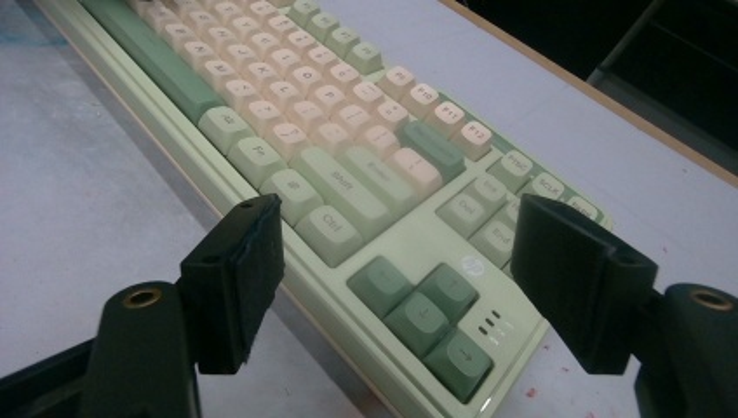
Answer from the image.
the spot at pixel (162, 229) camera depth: 15.8 centimeters
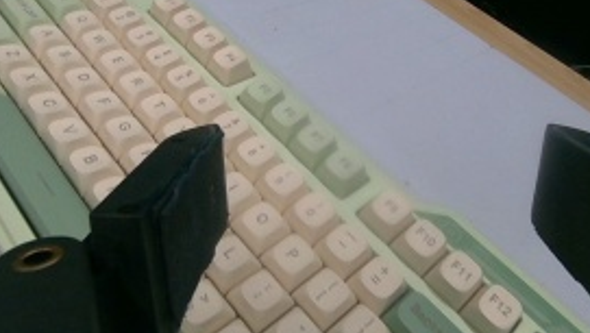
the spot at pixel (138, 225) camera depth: 6.8 centimeters
